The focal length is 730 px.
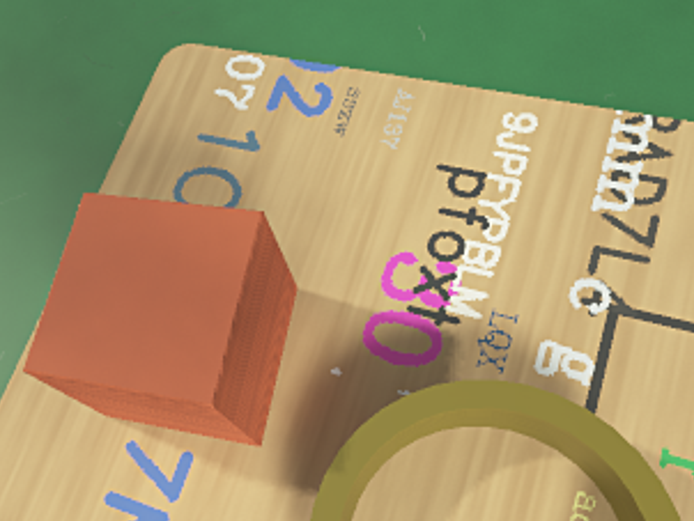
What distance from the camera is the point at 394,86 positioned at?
0.272 m

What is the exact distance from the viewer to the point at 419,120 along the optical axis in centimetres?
26.5

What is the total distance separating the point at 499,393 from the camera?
19.7 cm

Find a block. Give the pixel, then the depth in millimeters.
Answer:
(168, 315), 183 millimeters

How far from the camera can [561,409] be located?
19.3cm

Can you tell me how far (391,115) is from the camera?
26.7 cm

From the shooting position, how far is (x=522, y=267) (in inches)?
9.33

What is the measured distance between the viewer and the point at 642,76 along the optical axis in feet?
0.864
